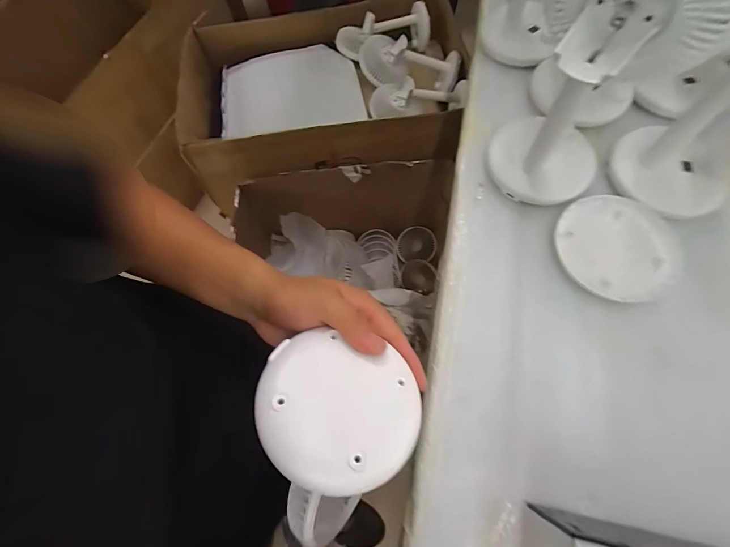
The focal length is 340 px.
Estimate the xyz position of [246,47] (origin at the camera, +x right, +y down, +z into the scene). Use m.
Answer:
(-0.324, -0.618, 0.922)

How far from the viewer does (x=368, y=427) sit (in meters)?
0.211

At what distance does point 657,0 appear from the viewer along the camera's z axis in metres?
0.211

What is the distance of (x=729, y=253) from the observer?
0.323 meters

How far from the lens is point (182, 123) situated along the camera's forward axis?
1017 millimetres

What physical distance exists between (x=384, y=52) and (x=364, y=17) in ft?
0.444

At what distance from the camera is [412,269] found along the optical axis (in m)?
1.100

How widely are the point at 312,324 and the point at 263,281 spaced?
57 mm

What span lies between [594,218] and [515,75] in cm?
22.4

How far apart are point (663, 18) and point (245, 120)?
38.14 inches

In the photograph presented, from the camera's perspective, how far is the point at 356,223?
102.9cm

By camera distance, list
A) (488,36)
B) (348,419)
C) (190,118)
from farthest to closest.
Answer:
(190,118)
(488,36)
(348,419)

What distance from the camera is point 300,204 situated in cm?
91.9

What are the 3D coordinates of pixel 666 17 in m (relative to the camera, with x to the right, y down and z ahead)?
(0.190, -0.162, 0.213)

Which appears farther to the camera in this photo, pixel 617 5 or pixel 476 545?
pixel 476 545

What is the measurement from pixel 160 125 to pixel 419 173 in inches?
31.56

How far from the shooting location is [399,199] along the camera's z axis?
918mm

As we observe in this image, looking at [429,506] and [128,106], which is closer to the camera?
[429,506]

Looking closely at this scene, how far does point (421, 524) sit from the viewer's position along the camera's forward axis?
265mm

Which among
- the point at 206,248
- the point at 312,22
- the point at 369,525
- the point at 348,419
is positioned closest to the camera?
the point at 348,419

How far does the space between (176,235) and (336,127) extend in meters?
0.527

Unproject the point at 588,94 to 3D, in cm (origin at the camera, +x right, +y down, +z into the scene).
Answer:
(24.8, -19.8, 37.5)

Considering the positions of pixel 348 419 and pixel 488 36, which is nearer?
pixel 348 419
